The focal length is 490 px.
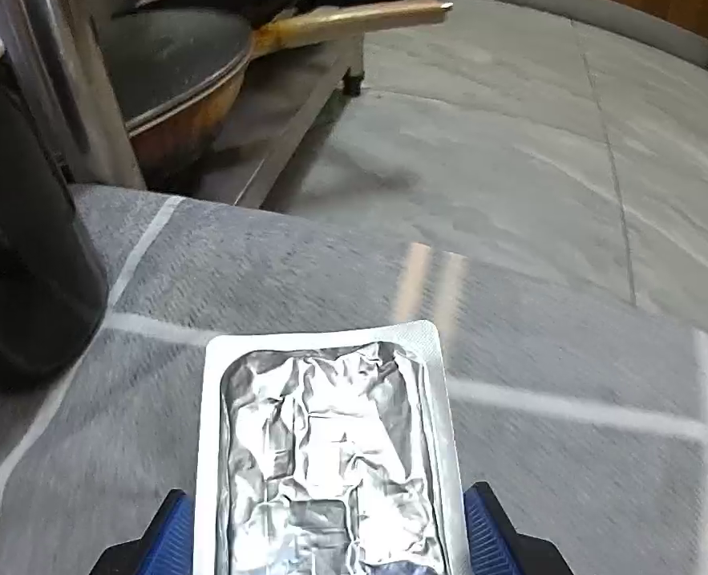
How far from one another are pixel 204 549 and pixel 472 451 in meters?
0.087

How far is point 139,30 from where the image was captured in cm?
42.2

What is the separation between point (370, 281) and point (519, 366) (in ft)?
0.213

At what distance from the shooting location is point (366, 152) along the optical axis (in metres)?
0.651

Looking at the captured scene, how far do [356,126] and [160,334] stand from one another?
58.5cm

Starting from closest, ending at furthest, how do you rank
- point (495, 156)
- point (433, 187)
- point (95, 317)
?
point (95, 317), point (433, 187), point (495, 156)

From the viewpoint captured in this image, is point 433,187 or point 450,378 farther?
point 433,187

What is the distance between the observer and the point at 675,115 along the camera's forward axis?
32.54 inches

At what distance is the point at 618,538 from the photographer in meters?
0.126

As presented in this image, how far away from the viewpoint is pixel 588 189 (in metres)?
0.620

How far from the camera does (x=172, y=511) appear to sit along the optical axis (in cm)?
9.9

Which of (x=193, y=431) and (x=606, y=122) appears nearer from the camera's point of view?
(x=193, y=431)

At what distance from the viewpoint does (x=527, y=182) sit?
62.1 cm

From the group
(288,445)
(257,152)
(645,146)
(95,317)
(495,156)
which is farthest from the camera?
(645,146)

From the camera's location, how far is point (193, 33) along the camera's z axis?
402 millimetres

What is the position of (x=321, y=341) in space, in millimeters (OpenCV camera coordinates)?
(-10, 16, 146)

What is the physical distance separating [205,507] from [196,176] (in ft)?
1.212

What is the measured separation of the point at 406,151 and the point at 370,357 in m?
0.559

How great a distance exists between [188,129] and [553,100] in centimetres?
68.8

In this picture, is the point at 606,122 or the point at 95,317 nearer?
the point at 95,317

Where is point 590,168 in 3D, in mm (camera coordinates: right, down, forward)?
(345, -187, 655)

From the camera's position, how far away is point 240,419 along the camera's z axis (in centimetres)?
13.1

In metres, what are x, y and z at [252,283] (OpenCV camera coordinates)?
(-0.039, -0.002, 0.190)
